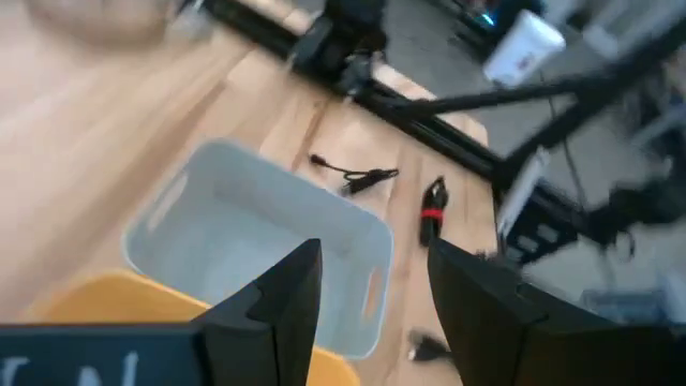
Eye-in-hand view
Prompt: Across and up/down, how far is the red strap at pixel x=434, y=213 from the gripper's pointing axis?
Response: right 10.9 cm, then down 12.9 cm

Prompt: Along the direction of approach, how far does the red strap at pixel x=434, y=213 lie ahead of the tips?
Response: 34.1 cm

